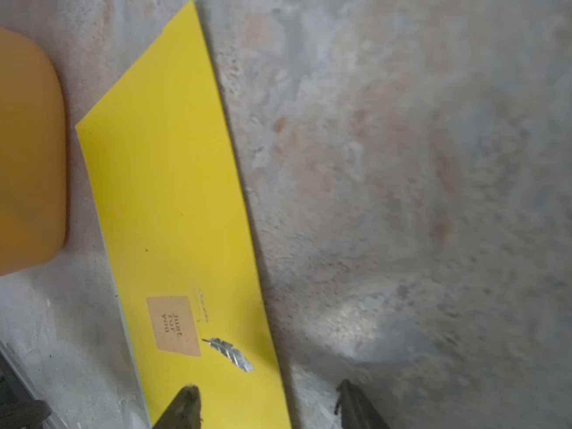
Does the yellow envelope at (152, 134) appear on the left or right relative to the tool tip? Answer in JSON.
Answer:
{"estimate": "left"}
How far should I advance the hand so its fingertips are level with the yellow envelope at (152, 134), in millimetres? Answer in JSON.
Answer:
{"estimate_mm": 76}
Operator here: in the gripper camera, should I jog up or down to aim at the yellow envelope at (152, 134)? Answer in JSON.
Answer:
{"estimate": "up"}
